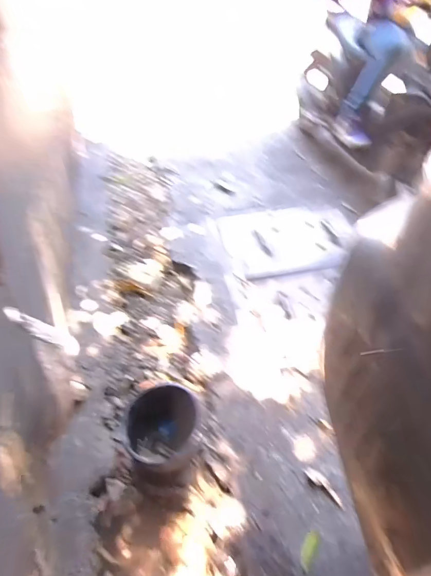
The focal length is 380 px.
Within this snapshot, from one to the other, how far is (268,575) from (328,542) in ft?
0.68

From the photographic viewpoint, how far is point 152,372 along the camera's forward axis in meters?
1.56

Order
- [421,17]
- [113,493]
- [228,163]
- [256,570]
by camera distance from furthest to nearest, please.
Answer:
[228,163], [421,17], [113,493], [256,570]

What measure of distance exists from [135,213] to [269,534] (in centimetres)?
175.1

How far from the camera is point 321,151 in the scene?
2.60 meters

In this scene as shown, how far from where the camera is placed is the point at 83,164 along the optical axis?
2.41 m

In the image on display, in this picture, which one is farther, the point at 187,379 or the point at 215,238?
the point at 215,238

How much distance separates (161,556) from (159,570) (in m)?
0.03

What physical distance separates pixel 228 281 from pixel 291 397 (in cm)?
66.1

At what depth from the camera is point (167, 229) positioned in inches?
85.20

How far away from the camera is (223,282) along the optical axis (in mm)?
1859

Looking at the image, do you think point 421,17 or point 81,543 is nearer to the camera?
point 81,543

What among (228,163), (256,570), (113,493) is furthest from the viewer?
(228,163)

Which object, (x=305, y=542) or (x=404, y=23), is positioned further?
(x=404, y=23)

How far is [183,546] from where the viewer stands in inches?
46.34

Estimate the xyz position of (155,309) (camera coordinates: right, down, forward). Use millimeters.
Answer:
(-287, 102, 1798)

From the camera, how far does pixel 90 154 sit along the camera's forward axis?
2522 mm

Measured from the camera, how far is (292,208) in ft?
7.37

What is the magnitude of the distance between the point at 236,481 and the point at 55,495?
58.4 cm

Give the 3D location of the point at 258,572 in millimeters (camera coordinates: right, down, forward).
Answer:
(126, 821, 1086)

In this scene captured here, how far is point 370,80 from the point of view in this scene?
2.12 meters

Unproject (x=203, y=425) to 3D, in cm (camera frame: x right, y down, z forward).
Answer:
(-4.2, 50.1, 137.0)
